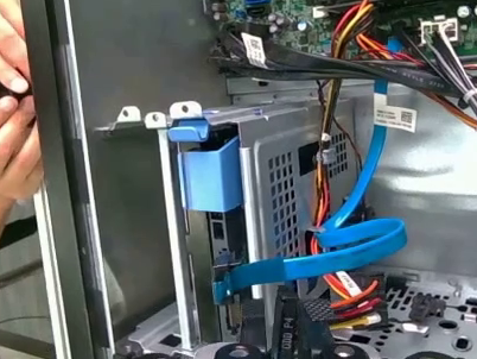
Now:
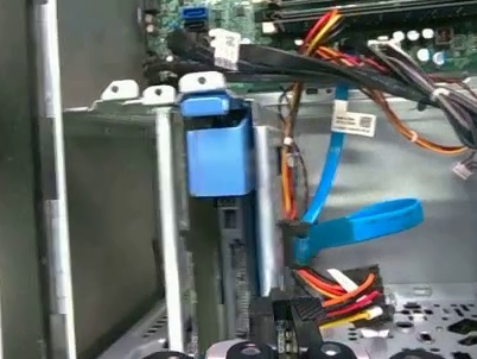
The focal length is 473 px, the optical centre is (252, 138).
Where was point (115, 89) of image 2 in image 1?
[126, 114]
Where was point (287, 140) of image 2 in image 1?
[324, 136]
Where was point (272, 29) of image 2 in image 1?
[321, 14]
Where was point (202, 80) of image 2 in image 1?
[185, 108]
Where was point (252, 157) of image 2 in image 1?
[238, 176]
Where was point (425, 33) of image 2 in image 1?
out of view
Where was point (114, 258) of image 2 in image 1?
hidden
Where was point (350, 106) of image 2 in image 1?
[390, 100]
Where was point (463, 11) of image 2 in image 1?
out of view
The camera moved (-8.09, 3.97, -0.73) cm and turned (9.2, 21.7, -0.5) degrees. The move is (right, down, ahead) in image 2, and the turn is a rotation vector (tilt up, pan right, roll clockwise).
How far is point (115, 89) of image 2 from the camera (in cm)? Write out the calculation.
Match in image 1: (126, 114)
Lens distortion: small
Without the rotation = (126, 114) rotated by (-9.2, -21.7, 0.5) degrees = (-101, 192)
Parallax in x = -101 - 115 = -216 px
Pixels from centre = -101 - 252 = -353 px
Depth = (focal length * move right - pixels from centre * move ahead) / parallax = (473 * (-8.09) - (-353) * (-0.73)) / (-216) = (-3826.57 - 257.69) / (-216) = -4084.26 / (-216) = 18.9 cm
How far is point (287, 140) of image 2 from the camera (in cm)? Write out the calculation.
Match in image 1: (324, 136)
Lens distortion: small
Without the rotation = (324, 136) rotated by (-9.2, -21.7, 0.5) degrees = (141, 214)
Parallax in x = 141 - 287 = -146 px
Pixels from centre = 141 - 252 = -111 px
Depth = (focal length * move right - pixels from centre * move ahead) / parallax = (473 * (-8.09) - (-111) * (-0.73)) / (-146) = (-3826.57 - 81.03) / (-146) = -3907.6 / (-146) = 26.8 cm
